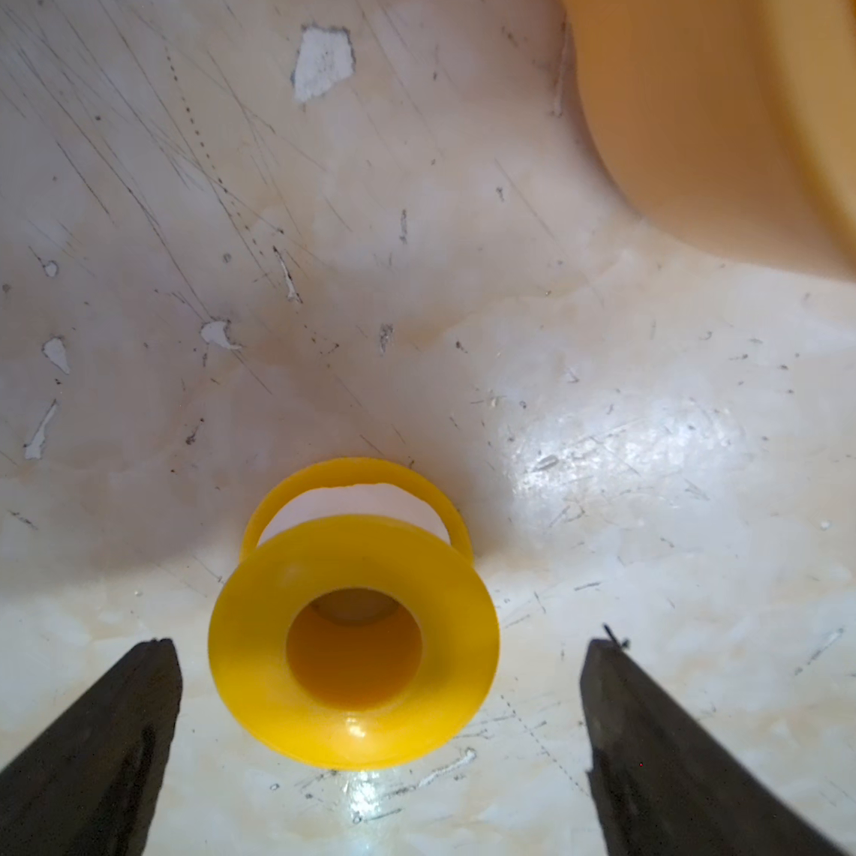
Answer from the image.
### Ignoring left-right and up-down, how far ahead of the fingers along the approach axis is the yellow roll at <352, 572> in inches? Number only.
0.3

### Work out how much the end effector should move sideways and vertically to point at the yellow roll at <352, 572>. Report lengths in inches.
0.1 left, 0.7 up

